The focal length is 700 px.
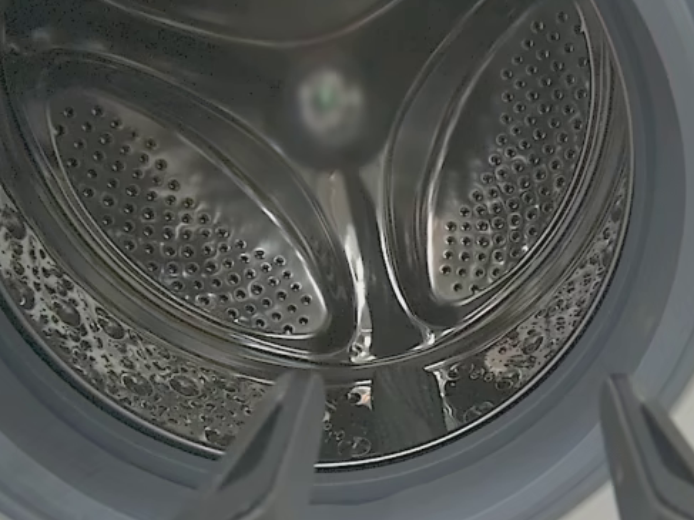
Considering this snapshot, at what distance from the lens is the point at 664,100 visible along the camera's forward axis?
243mm

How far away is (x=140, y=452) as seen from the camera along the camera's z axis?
0.31m

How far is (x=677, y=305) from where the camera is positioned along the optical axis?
0.874 ft

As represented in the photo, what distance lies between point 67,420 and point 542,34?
0.45 metres

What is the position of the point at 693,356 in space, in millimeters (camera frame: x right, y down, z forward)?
(147, 41, 275)

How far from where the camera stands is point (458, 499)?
32.0 cm

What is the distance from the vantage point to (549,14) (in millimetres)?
556

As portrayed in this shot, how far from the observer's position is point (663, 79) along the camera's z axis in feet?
0.78

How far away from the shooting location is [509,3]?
1.793 feet

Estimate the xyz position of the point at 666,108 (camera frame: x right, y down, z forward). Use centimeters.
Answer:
(11.5, -5.5, 24.3)

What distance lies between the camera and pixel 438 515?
322 millimetres

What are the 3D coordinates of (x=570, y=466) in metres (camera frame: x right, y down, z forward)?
(0.102, 0.095, 0.302)

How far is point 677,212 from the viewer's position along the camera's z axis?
25.2cm
